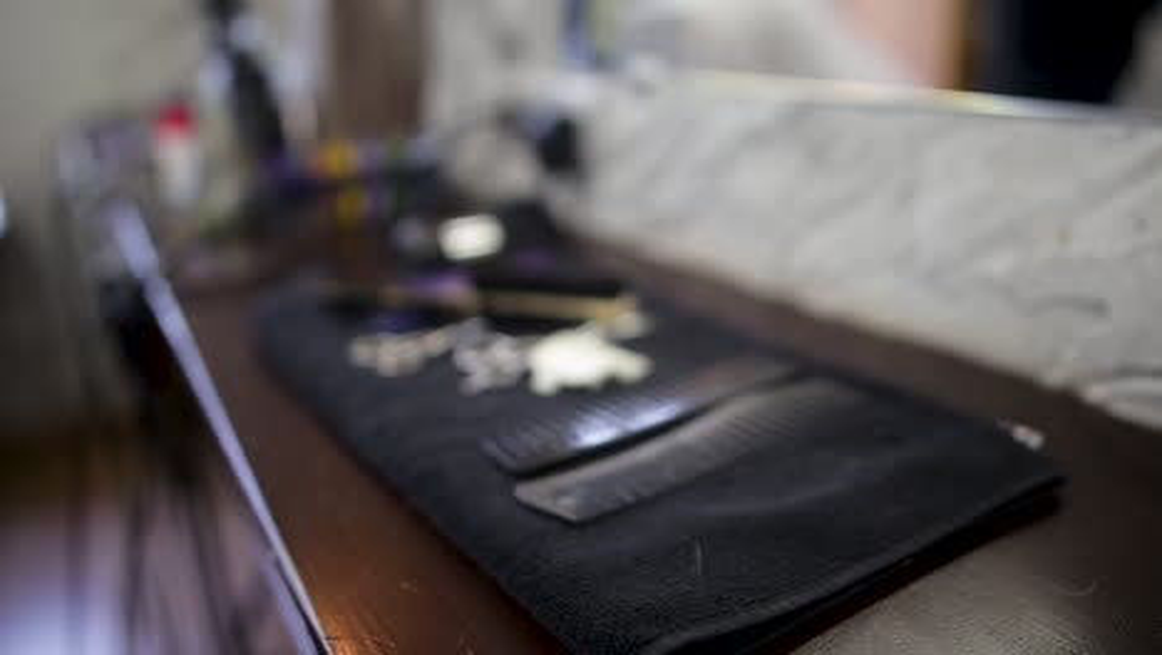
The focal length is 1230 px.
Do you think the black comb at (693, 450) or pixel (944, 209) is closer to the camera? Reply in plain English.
Looking at the black comb at (693, 450) and pixel (944, 209), the camera sits closer to the black comb at (693, 450).
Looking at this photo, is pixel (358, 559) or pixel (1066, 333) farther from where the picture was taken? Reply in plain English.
Between pixel (358, 559) and pixel (1066, 333), the object deeper in the scene is pixel (1066, 333).
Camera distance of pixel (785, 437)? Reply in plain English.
The depth of pixel (785, 437) is 59.8 cm.
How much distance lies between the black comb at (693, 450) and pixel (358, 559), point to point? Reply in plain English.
The segment joining the black comb at (693, 450) and pixel (358, 559) has a length of 16.5 cm.
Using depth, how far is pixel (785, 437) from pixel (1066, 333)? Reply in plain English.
As the crow flies, pixel (785, 437) to pixel (1066, 333) is 18.4 cm.
